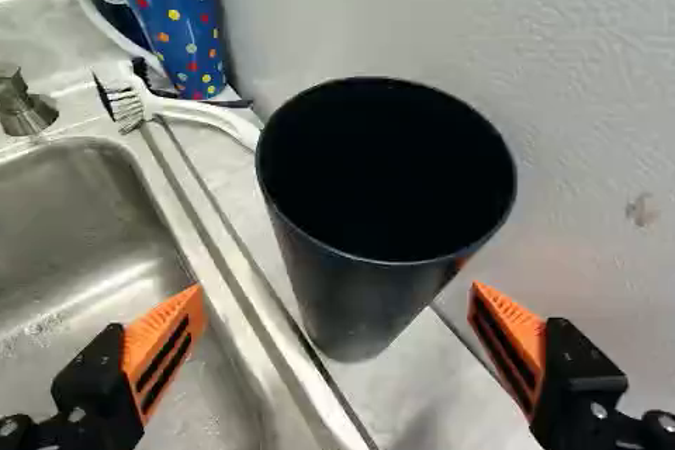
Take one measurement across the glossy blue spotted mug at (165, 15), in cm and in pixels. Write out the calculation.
Actual size ≈ 12.5 cm
Endpoints: (97, 27), (218, 7)
Apparent size = √((218 - 97)² + (27 - 7)²) = 123 px
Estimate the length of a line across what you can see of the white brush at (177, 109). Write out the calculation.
Actual size ≈ 13.5 cm
Endpoints: (102, 99), (243, 119)
Apparent size = √((243 - 102)² + (119 - 99)²) = 142 px
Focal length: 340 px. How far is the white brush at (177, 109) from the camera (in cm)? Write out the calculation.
Depth = focal length · actual size / apparent size = 340 · 13.5 / 142 = 32.3 cm
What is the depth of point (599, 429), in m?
0.097
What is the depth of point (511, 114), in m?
0.138
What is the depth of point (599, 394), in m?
0.099
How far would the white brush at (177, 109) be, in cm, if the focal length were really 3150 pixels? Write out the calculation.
Depth = focal length · actual size / apparent size = 3150 · 13.5 / 142 = 299.5 cm
